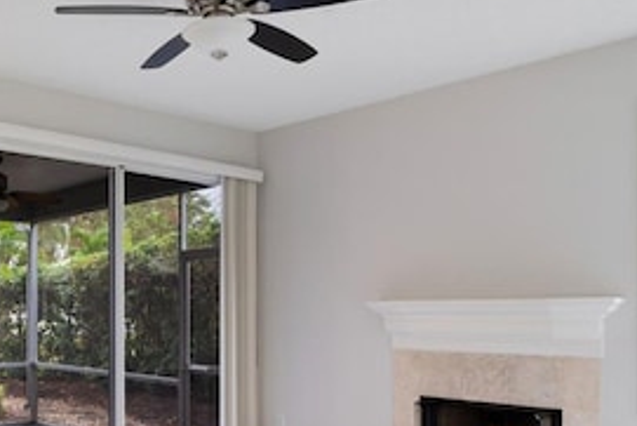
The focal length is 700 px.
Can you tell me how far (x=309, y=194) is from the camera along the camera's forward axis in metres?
5.54

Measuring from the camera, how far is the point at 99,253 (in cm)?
486

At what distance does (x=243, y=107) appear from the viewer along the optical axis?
203 inches

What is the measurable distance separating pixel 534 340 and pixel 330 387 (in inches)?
58.3

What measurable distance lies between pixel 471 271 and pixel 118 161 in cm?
241

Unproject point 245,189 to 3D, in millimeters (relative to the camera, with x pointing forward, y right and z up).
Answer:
(5682, -603, 176)

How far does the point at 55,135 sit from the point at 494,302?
2.86 metres

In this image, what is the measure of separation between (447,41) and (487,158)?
0.89m

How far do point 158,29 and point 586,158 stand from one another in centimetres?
246

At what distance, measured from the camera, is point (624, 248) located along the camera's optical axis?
4.25 m

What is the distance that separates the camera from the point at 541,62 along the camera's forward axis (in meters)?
4.65

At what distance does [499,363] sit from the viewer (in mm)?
4592

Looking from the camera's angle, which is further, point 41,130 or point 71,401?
point 71,401

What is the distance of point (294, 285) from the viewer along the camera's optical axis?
553 centimetres

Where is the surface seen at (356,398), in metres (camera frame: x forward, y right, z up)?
(5.10, 0.25, -1.33)

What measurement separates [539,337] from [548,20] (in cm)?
172

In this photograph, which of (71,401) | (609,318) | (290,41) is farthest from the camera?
(71,401)

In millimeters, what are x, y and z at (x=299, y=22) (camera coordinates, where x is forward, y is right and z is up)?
(3738, -131, 926)

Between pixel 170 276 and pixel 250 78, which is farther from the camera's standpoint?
pixel 170 276

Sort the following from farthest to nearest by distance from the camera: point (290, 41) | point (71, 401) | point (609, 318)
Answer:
point (71, 401) → point (609, 318) → point (290, 41)

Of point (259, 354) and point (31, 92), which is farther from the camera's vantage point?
point (259, 354)

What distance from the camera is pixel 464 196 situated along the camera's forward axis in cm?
483

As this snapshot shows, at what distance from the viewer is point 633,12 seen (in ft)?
13.2
